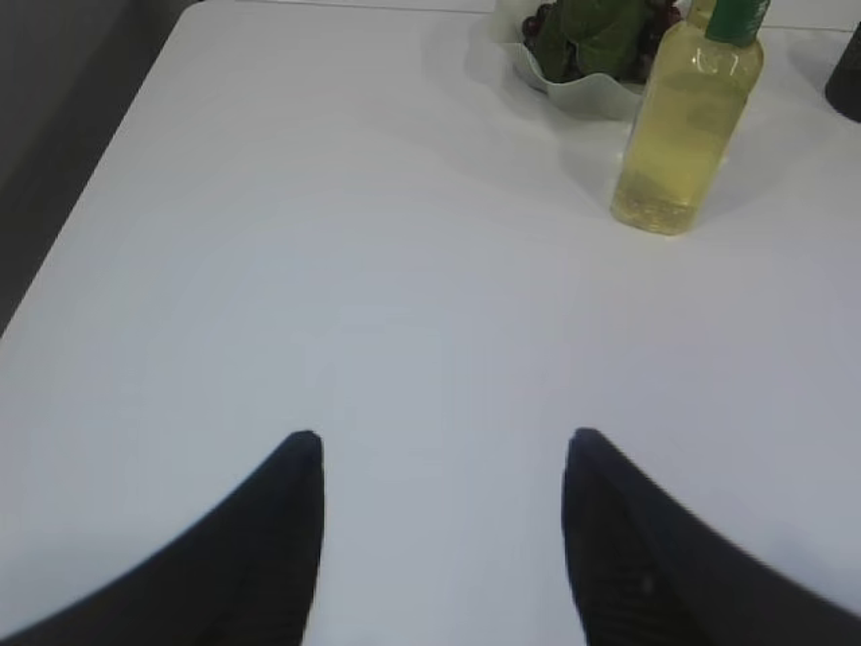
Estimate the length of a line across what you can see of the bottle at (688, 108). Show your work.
Physical span ~ 5.9 cm
Opposite edges: (645, 94), (736, 125)
Apparent span = sqrt((736 - 645)**2 + (125 - 94)**2) = 96 px
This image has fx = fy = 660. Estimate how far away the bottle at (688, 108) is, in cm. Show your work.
Depth = focal length * physical span / apparent span = 660 * 5.9 / 96 = 40.6 cm
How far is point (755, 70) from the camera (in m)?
0.40
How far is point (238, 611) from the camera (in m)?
0.07
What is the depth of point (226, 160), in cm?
52.8
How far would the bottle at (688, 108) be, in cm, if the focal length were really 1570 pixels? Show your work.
Depth = focal length * physical span / apparent span = 1570 * 5.9 / 96 = 96.5 cm
